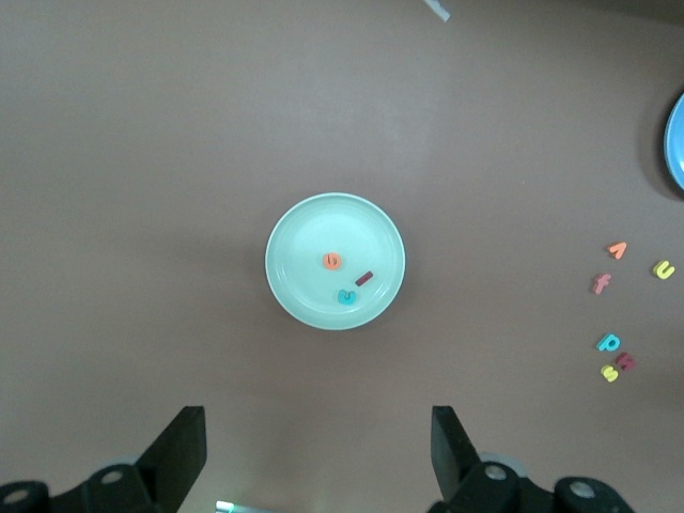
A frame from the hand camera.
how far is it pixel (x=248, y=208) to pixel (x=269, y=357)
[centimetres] about 23.0 cm
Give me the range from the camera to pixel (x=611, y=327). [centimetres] about 64.9 cm
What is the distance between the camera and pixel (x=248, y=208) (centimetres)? about 59.5 cm
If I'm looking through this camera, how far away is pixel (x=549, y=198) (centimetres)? about 60.5 cm
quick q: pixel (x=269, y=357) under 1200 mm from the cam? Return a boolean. true
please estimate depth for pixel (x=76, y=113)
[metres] about 0.561 m
